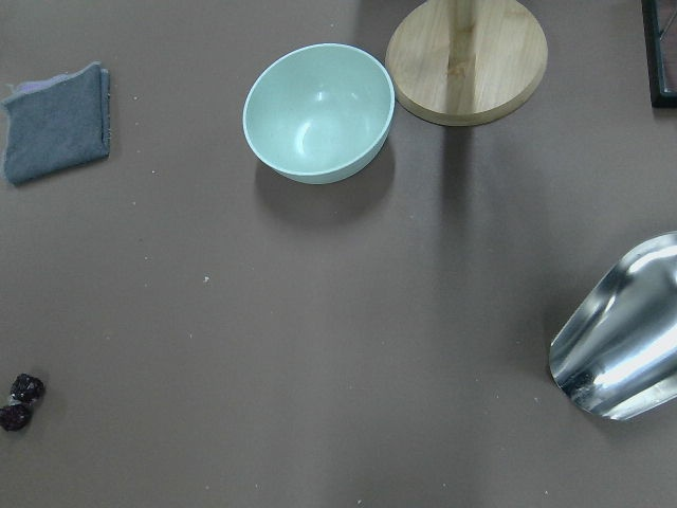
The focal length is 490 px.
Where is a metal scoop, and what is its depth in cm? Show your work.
Position in the image: (615, 351)
Opposite edges: (613, 267), (613, 418)
Apparent size = 418 - 267 = 151 px
Real size ~ 10.5 cm
Depth = focal length * real size / apparent size = 490 * 10.5 / 151 = 34.1 cm
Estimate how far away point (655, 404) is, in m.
0.326
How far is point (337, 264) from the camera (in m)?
0.430
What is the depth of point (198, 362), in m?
0.427
